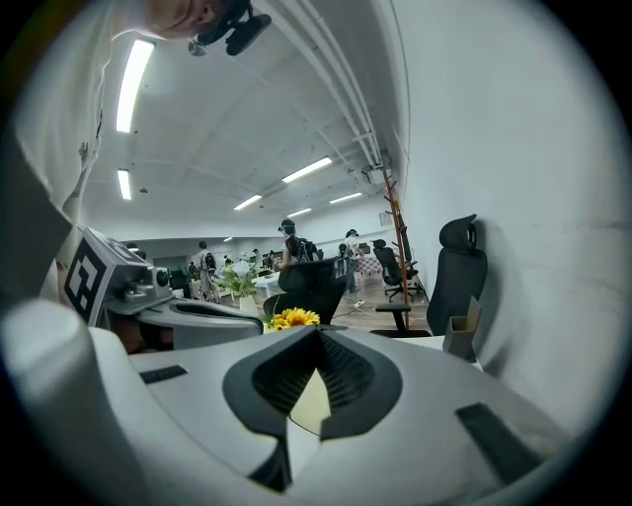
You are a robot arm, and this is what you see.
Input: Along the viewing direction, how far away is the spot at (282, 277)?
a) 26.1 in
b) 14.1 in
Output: a)
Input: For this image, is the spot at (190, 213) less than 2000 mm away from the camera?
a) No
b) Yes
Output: a)
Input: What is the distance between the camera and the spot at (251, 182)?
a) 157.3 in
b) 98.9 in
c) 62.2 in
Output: a)
